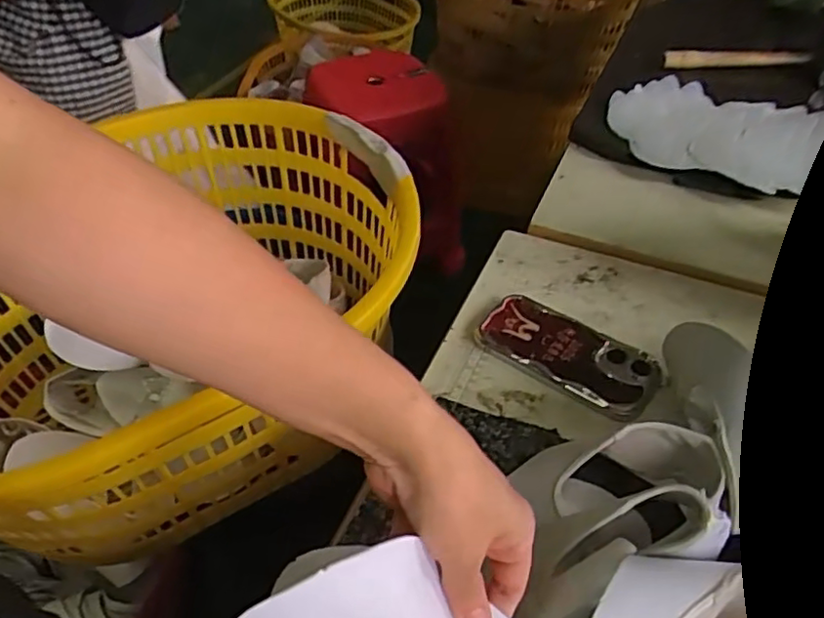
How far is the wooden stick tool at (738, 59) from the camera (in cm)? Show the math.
Edge pixels: (663, 59), (812, 59)
Actual size parallel to the image plane ≈ 21.6 cm
Size in the image = 812 − 663 = 149 px
Focal length ≈ 640 px
Distance = focal length × actual size ÷ size in the image = 640 × 21.6 ÷ 149 = 92.8 cm
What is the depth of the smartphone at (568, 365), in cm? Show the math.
Edge pixels: (487, 314), (653, 397)
Actual size parallel to the image plane ≈ 17.4 cm
Size in the image = √((653 − 487)² + (397 − 314)²) = 186 px
Distance = focal length × actual size ÷ size in the image = 640 × 17.4 ÷ 186 = 59.9 cm
